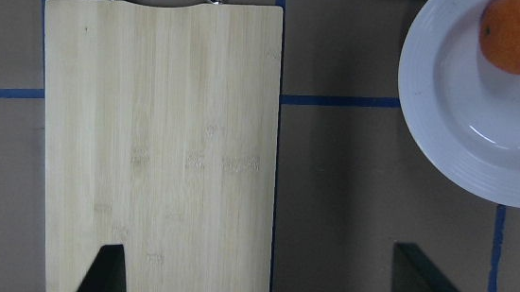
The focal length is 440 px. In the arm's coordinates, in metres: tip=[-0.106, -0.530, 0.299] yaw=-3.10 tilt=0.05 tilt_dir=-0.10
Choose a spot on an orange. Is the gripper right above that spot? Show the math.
Orange: pixel (500, 20)
Where the gripper would land: (246, 125)
Gap right in the image ≈ 0.219 m
Gap up in the image ≈ 0.100 m
Image right, in the arm's axes = (cos(yaw), sin(yaw)) = (cos(-3.10), sin(-3.10)) = (-0.999, -0.042)
Image up, in the arm's axes = (-sin(yaw), cos(yaw)) = (0.042, -0.999)
Move = gap right × image right + gap up × image up = 0.219 × (-0.999, -0.042) + 0.100 × (0.042, -0.999) = (-0.215, -0.109) m
Target = tip + move = (-0.106, -0.530) + (-0.215, -0.109) = (-0.321, -0.639) m
Distance to move = √((-0.215)² + (-0.109)²) = 0.241 m
Lined up (within 0.02 m)? 0.241 ≥ 0.02, so no
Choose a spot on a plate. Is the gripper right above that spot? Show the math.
Plate: pixel (460, 103)
Where the gripper would land: (246, 125)
Gap right in the image ≈ 0.214 m
Gap up in the image ≈ 0.022 m
Image right, in the arm's axes = (cos(yaw), sin(yaw)) = (cos(-3.10), sin(-3.10)) = (-0.999, -0.042)
Image up, in the arm's axes = (-sin(yaw), cos(yaw)) = (0.042, -0.999)
Move = gap right × image right + gap up × image up = 0.214 × (-0.999, -0.042) + 0.022 × (0.042, -0.999) = (-0.213, -0.031) m
Target = tip + move = (-0.106, -0.530) + (-0.213, -0.031) = (-0.319, -0.561) m
Distance to move = √((-0.213)² + (-0.031)²) = 0.215 m
Lined up (within 0.02 m)? 0.215 ≥ 0.02, so no
